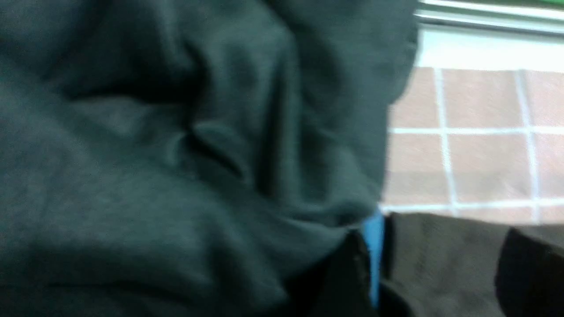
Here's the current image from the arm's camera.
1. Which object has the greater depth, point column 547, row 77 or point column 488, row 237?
point column 547, row 77
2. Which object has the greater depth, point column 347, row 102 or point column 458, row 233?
point column 458, row 233
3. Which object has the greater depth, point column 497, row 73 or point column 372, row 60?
point column 497, row 73
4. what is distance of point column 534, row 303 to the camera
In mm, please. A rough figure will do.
103
